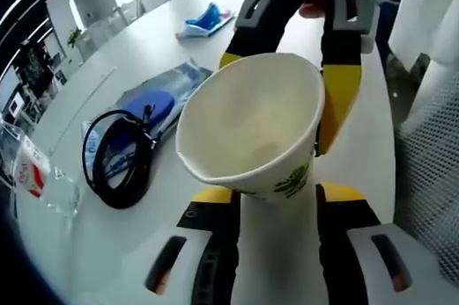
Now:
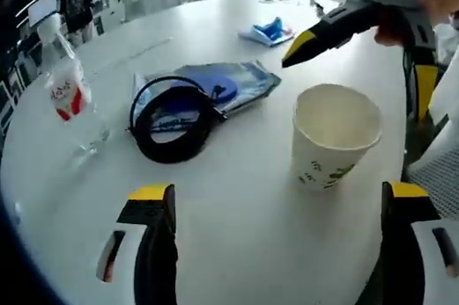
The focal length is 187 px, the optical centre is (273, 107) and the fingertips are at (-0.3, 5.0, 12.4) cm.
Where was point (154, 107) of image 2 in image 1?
[103, 151]
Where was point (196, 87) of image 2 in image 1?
[125, 116]
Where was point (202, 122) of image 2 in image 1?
[139, 154]
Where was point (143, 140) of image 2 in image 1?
[101, 190]
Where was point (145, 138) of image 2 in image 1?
[103, 187]
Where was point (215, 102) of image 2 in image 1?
[148, 126]
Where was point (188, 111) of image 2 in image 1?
[130, 143]
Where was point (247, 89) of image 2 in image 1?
[182, 95]
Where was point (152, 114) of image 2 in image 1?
[103, 159]
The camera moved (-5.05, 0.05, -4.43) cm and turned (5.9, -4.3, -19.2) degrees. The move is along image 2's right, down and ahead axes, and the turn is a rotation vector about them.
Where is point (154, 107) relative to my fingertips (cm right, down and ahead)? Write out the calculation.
Same point in image 1: (103, 151)
Lens distortion: too large to triangulate
Estimated depth ≈ 21.1 cm
Right of the camera ≈ -15.6 cm
Down from the camera ≈ 0.1 cm
From the fingertips = (right, down, depth) - fingertips = (-15.6, 0.1, 21.1) - (-0.3, 5.0, 12.4) = (-15.3, -4.9, 8.7) cm
Between the fingers? no
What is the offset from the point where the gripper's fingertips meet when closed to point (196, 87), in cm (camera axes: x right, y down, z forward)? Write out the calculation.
Same point in image 1: (125, 116)
Lens distortion: too large to triangulate
Estimated depth ≈ 20.7 cm
Right of the camera ≈ -9.0 cm
Down from the camera ≈ -2.3 cm
From the fingertips = (right, down, depth) - fingertips = (-9.0, -2.3, 20.7) - (-0.3, 5.0, 12.4) = (-8.7, -7.3, 8.3) cm
Between the fingers? no
